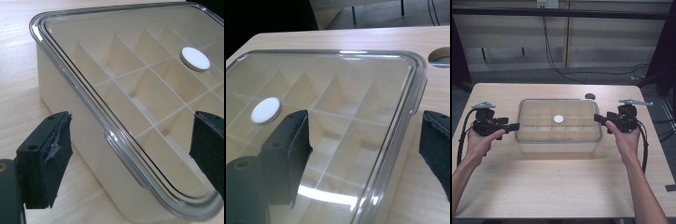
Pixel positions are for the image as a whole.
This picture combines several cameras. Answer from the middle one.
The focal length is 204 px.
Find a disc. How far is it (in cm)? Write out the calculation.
Position in the image: (265, 110)
Endpoints: (255, 122), (278, 99)
Size in the image = √((278 − 255)² + (122 − 99)²) = 33 px
True size ≈ 3.5 cm
Depth = focal length × true size ÷ size in the image = 204 × 3.5 ÷ 33 = 21.6 cm
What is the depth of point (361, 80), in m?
0.26
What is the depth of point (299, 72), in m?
0.30
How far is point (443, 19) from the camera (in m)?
1.41
